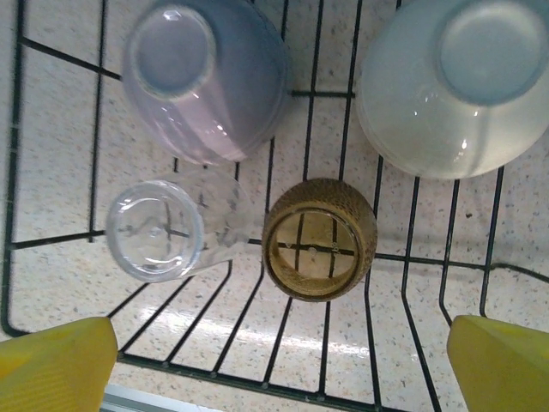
> How far to the side of the end effector does the dish rack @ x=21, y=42 lie, in m?
0.135 left
> How far off is the dish rack from whoever took this picture, in m? Just the number.
0.174
